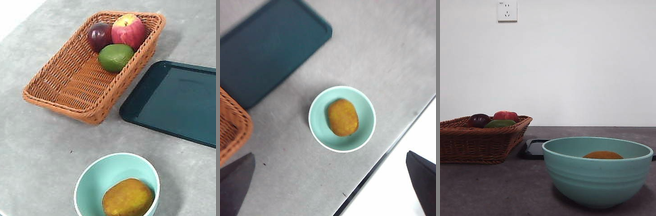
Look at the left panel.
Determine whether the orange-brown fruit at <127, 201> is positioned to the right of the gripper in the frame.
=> yes
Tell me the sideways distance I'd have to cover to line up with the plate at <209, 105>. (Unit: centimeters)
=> 17.3 centimetres to the right
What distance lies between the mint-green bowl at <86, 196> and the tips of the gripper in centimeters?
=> 32.1 centimetres
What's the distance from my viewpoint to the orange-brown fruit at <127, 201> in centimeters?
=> 40.5 centimetres
